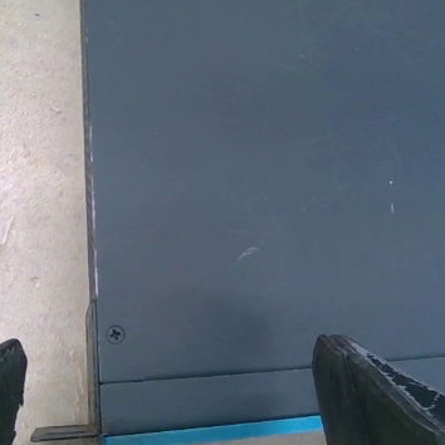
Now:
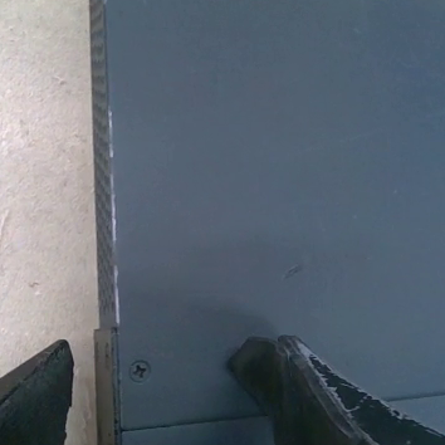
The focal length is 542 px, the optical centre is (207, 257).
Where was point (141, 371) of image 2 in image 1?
[116, 334]
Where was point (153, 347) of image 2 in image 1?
[127, 315]
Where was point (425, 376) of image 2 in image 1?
[372, 344]
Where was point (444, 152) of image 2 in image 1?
[384, 153]
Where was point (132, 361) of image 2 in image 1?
[109, 326]
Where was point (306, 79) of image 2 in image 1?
[257, 96]
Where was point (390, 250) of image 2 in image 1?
[336, 236]
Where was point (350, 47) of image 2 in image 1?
[295, 69]
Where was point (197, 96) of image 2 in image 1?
[164, 112]
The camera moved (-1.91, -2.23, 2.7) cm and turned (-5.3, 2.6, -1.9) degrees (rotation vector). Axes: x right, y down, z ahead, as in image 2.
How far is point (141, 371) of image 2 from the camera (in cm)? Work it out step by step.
In image 1: (116, 334)
Lens distortion: small
Without the rotation = (116, 334) rotated by (5.3, -2.6, 1.9) degrees = (90, 280)
Disparity in y = 280 − 371 = -91 px
Pixels from centre = 280 − 257 = 23 px
Depth = (focal length × move down − pixels from centre × move ahead) ÷ disparity = (542 × (-2.23) − 23 × 2.7) ÷ (-91) = (-1208.66 − 62.1) ÷ (-91) = -1270.76 ÷ (-91) = 14.0 cm
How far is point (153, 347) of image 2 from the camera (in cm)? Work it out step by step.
In image 1: (127, 315)
Lens distortion: small
Without the rotation = (127, 315) rotated by (5.3, -2.6, 1.9) degrees = (101, 262)
Disparity in y = 262 − 347 = -85 px
Pixels from centre = 262 − 257 = 5 px
Depth = (focal length × move down − pixels from centre × move ahead) ÷ disparity = (542 × (-2.23) − 5 × 2.7) ÷ (-85) = (-1208.66 − 13.5) ÷ (-85) = -1222.16 ÷ (-85) = 14.4 cm
